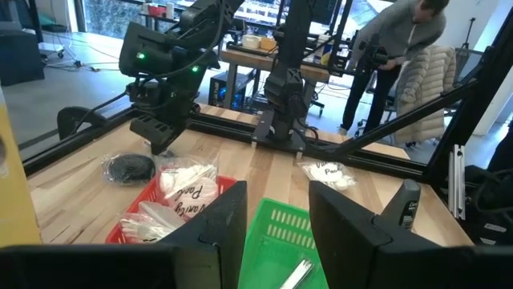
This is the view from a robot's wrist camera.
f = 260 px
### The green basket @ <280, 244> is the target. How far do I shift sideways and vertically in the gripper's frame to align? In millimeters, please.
right 21 millimeters, down 195 millimeters

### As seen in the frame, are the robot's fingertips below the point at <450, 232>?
no

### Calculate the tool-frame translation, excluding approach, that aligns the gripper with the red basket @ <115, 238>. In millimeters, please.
left 156 millimeters, down 120 millimeters

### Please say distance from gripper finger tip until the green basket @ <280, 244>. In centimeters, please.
27.7 centimeters

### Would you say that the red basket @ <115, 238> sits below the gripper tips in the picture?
yes

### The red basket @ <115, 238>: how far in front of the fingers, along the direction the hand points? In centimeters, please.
11.6 centimeters

